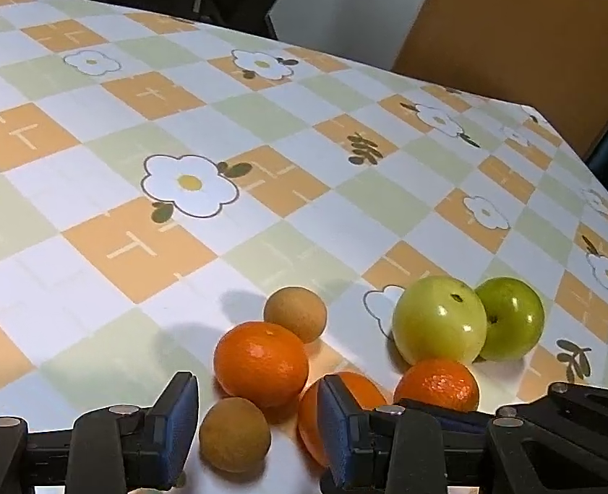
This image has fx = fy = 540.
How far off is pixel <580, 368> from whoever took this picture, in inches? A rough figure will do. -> 12 inches
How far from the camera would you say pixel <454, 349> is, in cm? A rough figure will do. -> 23 centimetres
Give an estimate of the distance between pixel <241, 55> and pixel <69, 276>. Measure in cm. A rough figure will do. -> 30 centimetres
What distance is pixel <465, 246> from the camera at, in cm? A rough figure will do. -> 35 centimetres
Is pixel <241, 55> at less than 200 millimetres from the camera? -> no
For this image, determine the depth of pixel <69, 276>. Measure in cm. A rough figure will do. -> 22 centimetres
